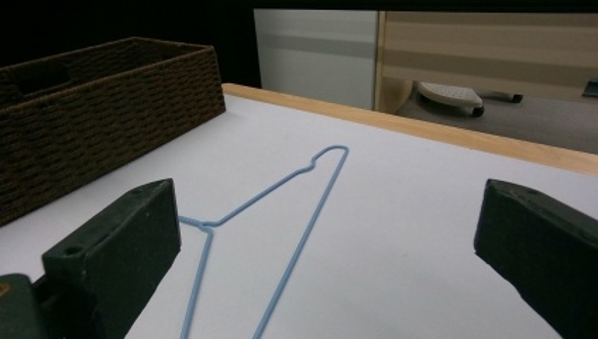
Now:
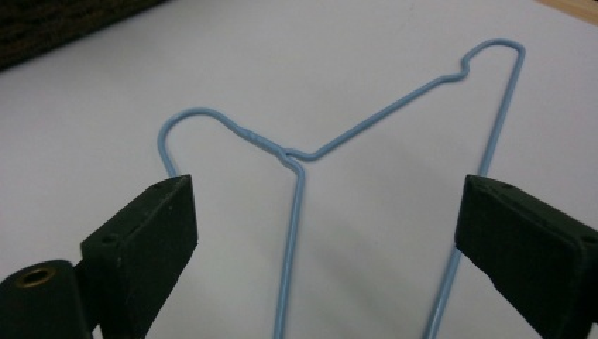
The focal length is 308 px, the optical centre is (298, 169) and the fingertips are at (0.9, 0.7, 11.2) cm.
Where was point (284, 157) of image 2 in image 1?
[201, 226]
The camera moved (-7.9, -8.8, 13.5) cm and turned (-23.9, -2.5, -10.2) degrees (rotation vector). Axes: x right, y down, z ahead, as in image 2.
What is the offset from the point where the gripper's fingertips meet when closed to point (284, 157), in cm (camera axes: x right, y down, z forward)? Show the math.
In image 1: (201, 226)
Lens distortion: small
Without the rotation = (201, 226) rotated by (23.9, 2.5, 10.2) degrees = (217, 79)
Shift in y = 79 - 157 = -78 px
Pixels from centre = 79 - 169 = -90 px
Depth = (focal length · move down - pixels from centre · move ahead) / shift = (308 · (-8.8) - (-90) · 13.5) / (-78) = (-2710.4 - (-1215)) / (-78) = -1495.4 / (-78) = 19.2 cm
Right of the camera = (x - centre x) · depth / focal length = (284 - 298) · 19.2 / 308 = -0.9 cm
Down from the camera = (y - centre y) · depth / focal length = (157 - 169) · 19.2 / 308 = -0.7 cm
From the fingertips = (right, down, depth) - fingertips = (-0.9, -0.7, 19.2) - (0.9, 0.7, 11.2) = (-1.8, -1.4, 8.0) cm
Between the fingers? no
